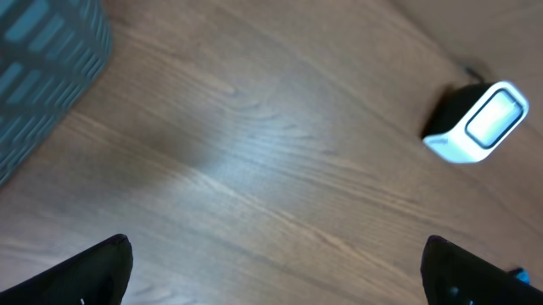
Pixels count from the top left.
[request] Is the basket at (42, 58) sitting left or right of the fingertips?
[reply] left
[request] Would the gripper still be short of the basket at (42, 58) after advancing 50 millimetres in the direction it points? Return a boolean.
[reply] true
[request] In the wrist camera's image, what's the vertical gap between the basket at (42, 58) and the gripper's pointing direction? No need to be exact. Spell it out.
[reply] up: forty-nine millimetres
